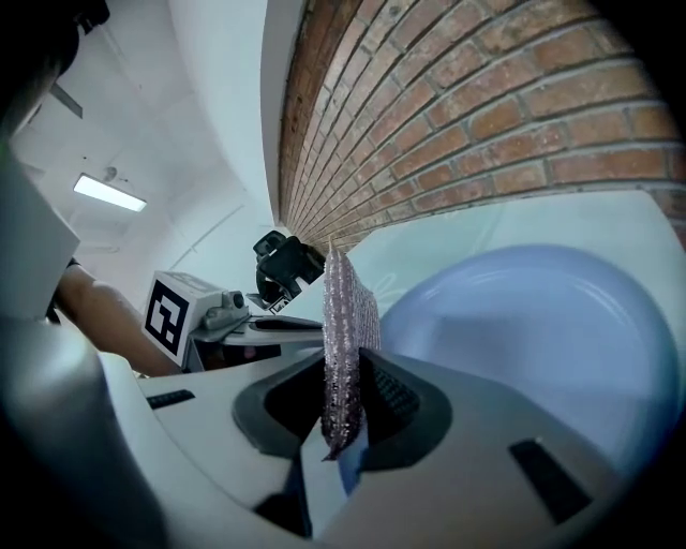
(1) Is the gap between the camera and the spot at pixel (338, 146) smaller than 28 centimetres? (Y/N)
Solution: N
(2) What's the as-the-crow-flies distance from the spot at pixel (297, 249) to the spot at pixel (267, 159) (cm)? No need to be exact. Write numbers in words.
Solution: Ninety-one centimetres
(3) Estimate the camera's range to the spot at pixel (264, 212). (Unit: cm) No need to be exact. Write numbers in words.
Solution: Two hundred forty-seven centimetres
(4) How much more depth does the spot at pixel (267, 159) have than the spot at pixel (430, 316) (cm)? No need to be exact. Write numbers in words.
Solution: Sixty-three centimetres
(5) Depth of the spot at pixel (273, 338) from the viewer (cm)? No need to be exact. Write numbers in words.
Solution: Thirteen centimetres
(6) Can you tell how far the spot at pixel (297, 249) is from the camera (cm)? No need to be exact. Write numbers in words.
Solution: One hundred fifty-nine centimetres
